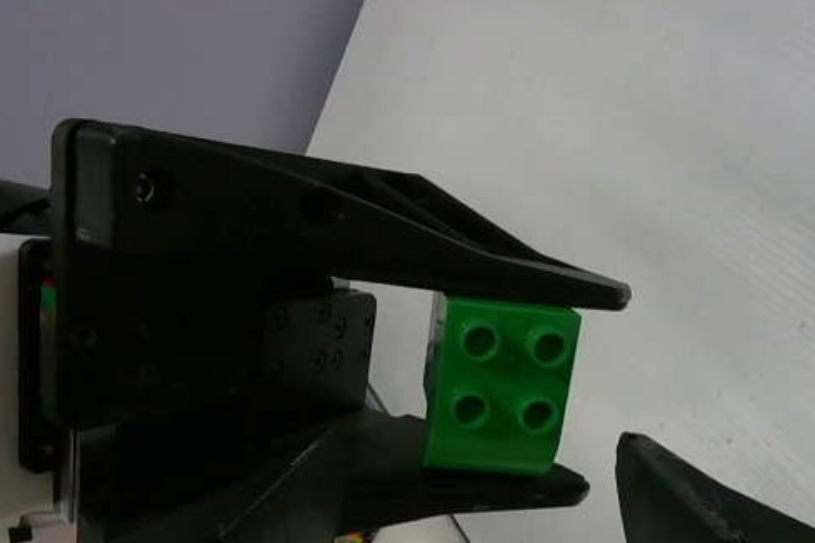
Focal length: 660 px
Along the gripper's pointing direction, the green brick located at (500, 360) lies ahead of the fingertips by 1.6 centimetres.
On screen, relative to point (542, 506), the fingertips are higher.
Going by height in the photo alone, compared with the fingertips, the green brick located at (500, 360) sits higher.
